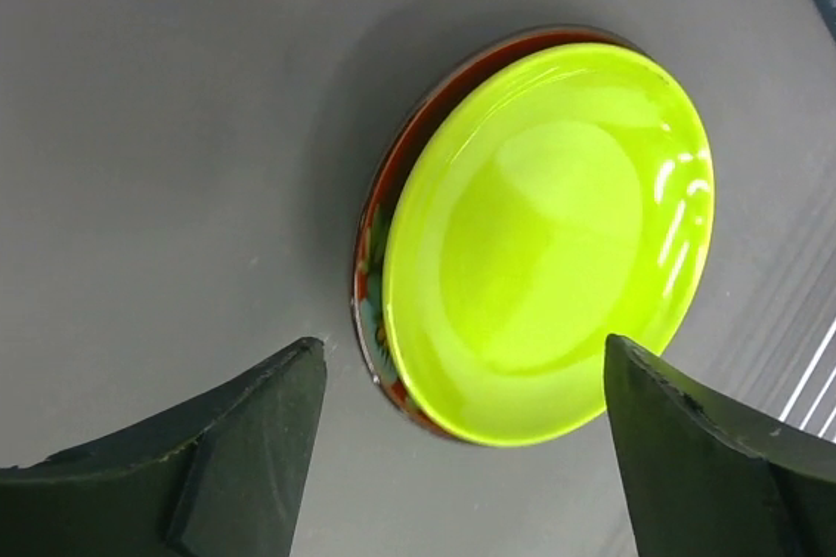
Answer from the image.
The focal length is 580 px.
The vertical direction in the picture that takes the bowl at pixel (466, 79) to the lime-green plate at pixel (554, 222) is down.
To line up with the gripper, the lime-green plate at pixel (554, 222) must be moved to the left in this image.
